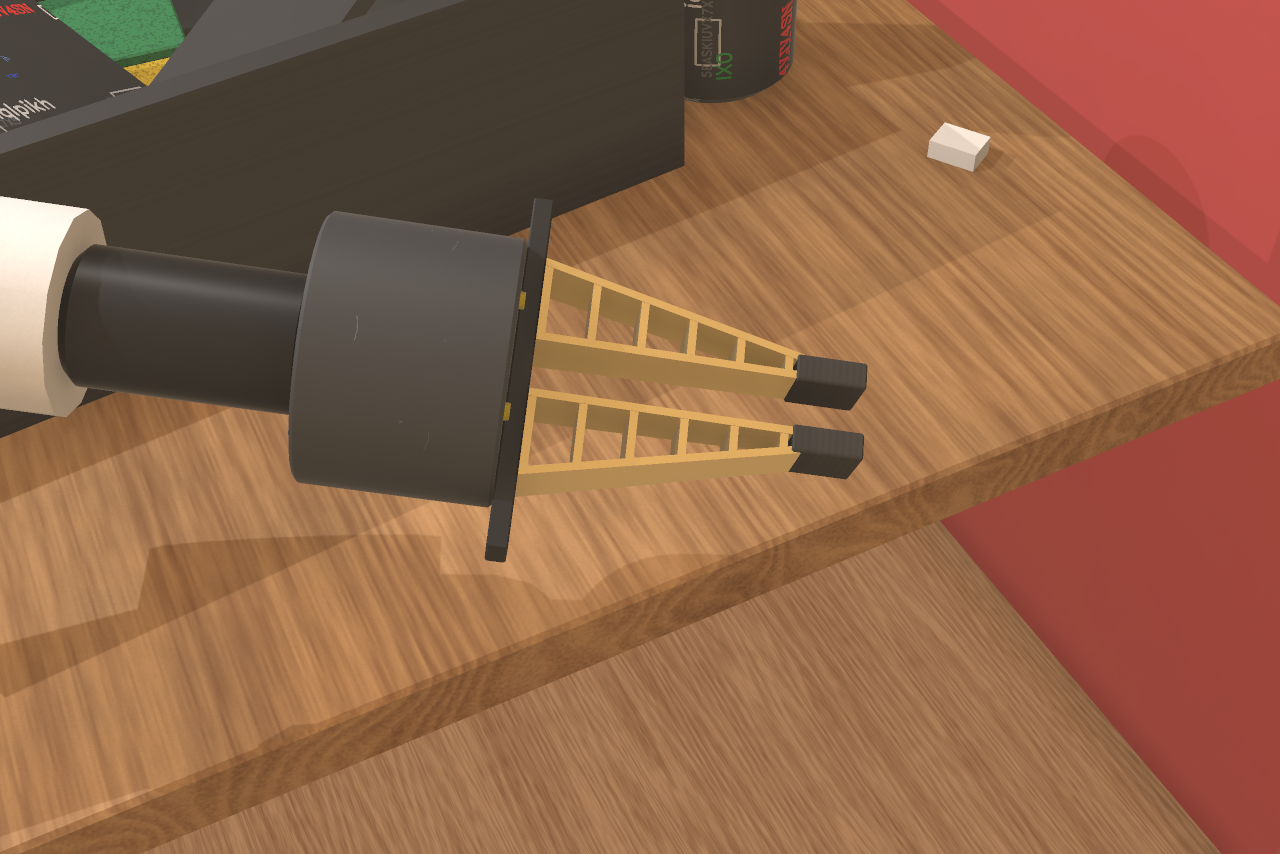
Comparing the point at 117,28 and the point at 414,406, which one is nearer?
the point at 414,406

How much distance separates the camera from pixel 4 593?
54.3cm

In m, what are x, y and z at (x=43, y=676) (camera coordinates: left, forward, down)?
(0.204, 0.517, 0.085)

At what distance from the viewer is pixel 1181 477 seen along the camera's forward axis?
1037 millimetres

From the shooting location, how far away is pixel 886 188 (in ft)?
2.293

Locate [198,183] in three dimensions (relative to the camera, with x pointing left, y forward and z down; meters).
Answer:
(0.168, 0.576, -0.093)

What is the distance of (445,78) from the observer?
609mm

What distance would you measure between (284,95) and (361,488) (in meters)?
0.214

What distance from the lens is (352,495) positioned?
1.878 ft

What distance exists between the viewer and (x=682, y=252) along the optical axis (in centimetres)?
67.0

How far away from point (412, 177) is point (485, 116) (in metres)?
0.040

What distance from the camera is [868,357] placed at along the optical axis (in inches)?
24.39

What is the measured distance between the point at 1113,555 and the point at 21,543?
830mm

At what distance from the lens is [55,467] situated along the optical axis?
1.923 feet

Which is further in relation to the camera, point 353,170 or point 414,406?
point 353,170

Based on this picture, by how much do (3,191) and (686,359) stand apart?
26.6 centimetres

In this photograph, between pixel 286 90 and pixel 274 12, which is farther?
pixel 274 12
